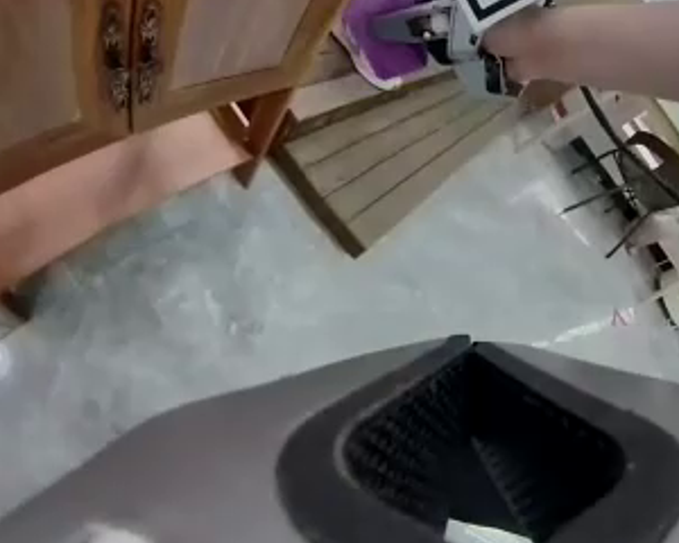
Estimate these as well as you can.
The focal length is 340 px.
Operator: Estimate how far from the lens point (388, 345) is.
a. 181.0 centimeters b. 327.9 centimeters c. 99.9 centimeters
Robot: c.
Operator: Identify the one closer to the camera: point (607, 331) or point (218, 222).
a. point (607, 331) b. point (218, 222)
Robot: b.
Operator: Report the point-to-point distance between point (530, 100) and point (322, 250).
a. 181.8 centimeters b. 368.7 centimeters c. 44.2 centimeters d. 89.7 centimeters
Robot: a.
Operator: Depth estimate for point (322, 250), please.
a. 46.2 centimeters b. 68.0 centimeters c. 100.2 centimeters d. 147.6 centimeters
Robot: c.
